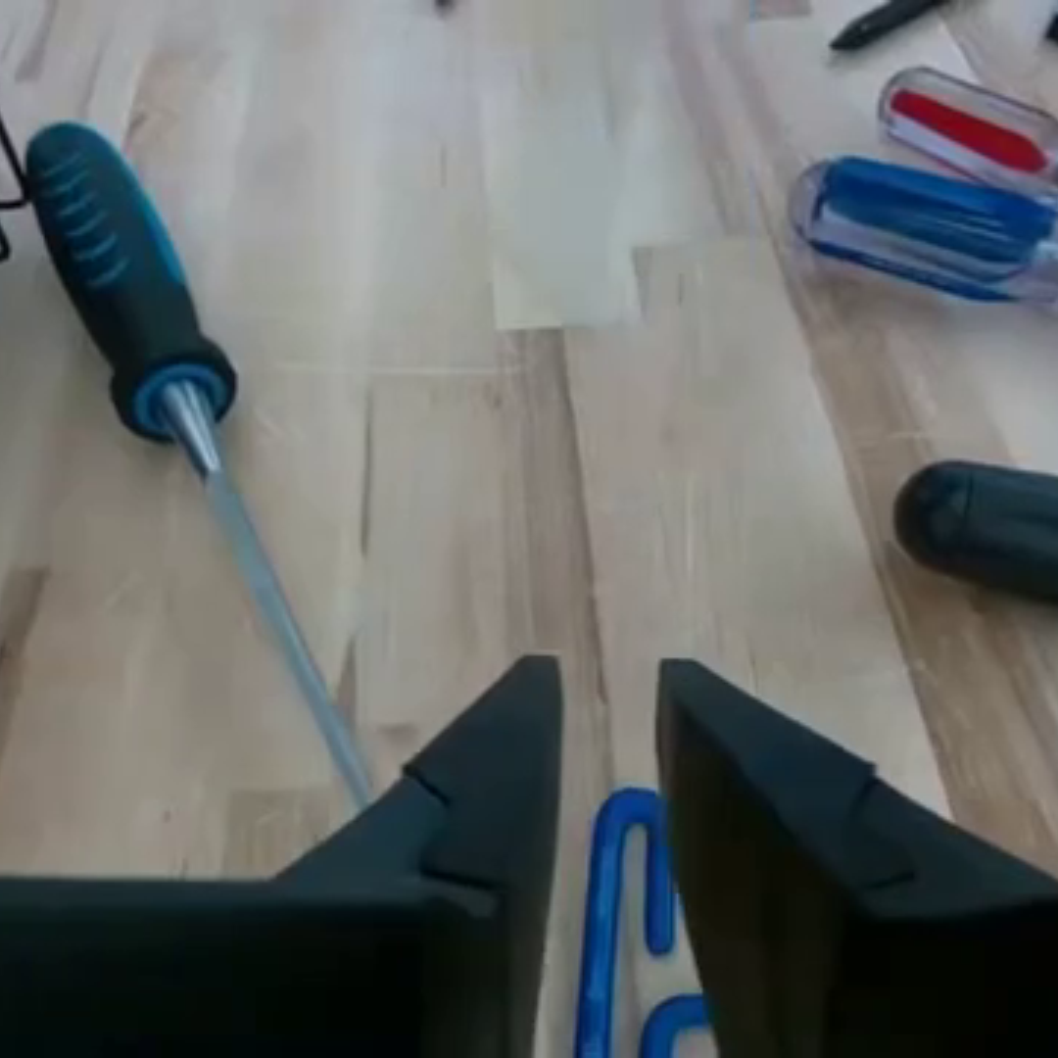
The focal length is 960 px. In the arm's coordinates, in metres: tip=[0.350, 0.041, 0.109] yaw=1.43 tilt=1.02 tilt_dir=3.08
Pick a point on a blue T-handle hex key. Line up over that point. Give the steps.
Blue T-handle hex key: pixel (603, 891)
Spot straight below the gripper: (637, 947)
Error right in the image ≈ -0.006 m
Error up in the image ≈ 0.010 m
Image right, in the arm's axes = (cos(yaw), sin(yaw)) = (cos(1.43), sin(1.43)) = (0.140, 0.990)
Image up, in the arm's axes = (-sin(yaw), cos(yaw)) = (-0.990, 0.140)
Move = error right * image right + error up * image up = -0.006 * (0.140, 0.990) + 0.010 * (-0.990, 0.140) = (-0.011, -0.005) m
Target = tip + move = (0.350, 0.041) + (-0.011, -0.005) = (0.339, 0.036) m
Length of the move = sqrt((-0.011)^2 + (-0.005)^2) = 0.012 m
Lined up before the move (within 0.02 m)? 0.012 < 0.02, so yes
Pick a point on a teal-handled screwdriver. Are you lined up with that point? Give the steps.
Teal-handled screwdriver: pixel (127, 242)
Spot straight below the gripper: (637, 947)
Error right in the image ≈ -0.129 m
Error up in the image ≈ 0.178 m
Image right, in the arm's axes = (cos(yaw), sin(yaw)) = (cos(1.43), sin(1.43)) = (0.140, 0.990)
Image up, in the arm's axes = (-sin(yaw), cos(yaw)) = (-0.990, 0.140)
Move = error right * image right + error up * image up = -0.129 * (0.140, 0.990) + 0.178 * (-0.990, 0.140) = (-0.194, -0.103) m
Target = tip + move = (0.350, 0.041) + (-0.194, -0.103) = (0.156, -0.062) m
Length of the move = sqrt((-0.194)^2 + (-0.103)^2) = 0.220 m
Lined up (within 0.02 m)? 0.220 >= 0.02, so no
